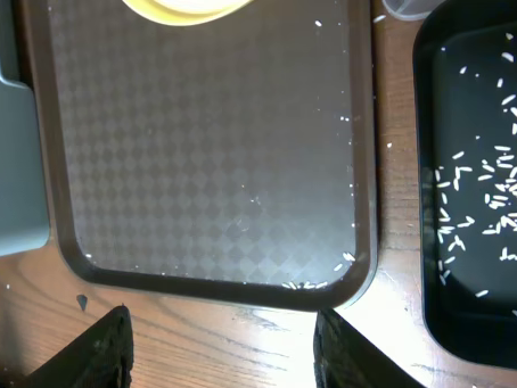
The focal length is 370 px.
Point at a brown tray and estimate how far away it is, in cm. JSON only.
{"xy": [207, 117], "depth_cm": 28.5}
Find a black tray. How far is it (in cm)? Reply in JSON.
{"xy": [474, 324], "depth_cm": 22.0}
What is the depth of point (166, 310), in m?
0.340
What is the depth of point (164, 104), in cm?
30.1
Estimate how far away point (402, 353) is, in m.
0.244
